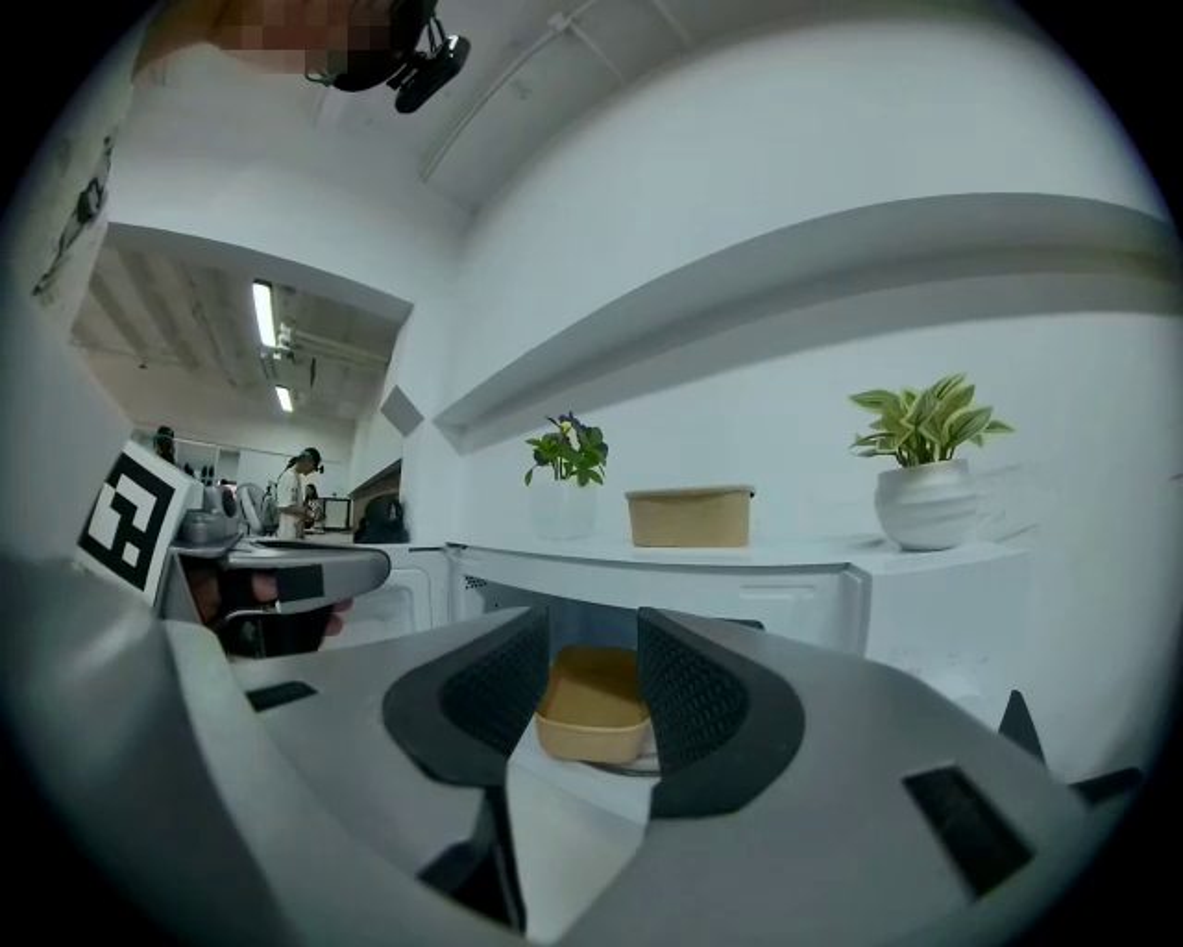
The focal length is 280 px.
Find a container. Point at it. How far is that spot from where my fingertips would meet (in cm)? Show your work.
Where the fingertips would meet: at (568, 600), depth ≈ 10.7 cm
Container: at (705, 518), depth ≈ 20.0 cm
Ahead = object depth - fingertip depth = 20.0 - 10.7 = 9.3 cm
Right of the fingertips ≈ 9.8 cm
Down from the fingertips ≈ -1.6 cm
Distance = √(ahead² + right² + down²) = √(9.3² + 9.8² + (-1.6)²) = 13.6 cm
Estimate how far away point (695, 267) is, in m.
0.429
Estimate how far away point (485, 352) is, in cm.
90.6
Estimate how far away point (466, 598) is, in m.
0.274
